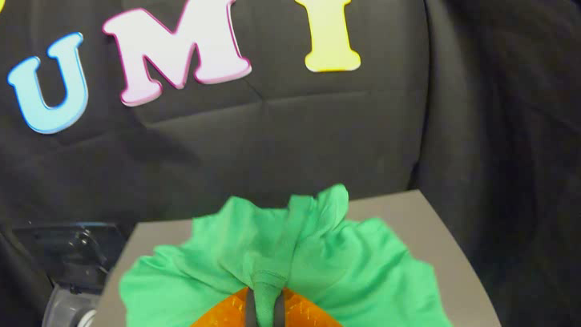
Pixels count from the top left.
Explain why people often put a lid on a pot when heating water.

A lid traps heat and steam, so the water boils faster and uses less energy.

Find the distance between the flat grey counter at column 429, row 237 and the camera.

Roughly 24.9 centimetres.

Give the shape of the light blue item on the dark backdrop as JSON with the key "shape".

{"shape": "letter U"}

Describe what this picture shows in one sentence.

A crumpled green cloth is bunched up by orange gripper fingers on a grey surface, in front of a black fabric backdrop with colourful letters on it.

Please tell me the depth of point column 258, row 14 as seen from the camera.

Roughly 58.4 centimetres.

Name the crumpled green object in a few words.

A piece of green cloth

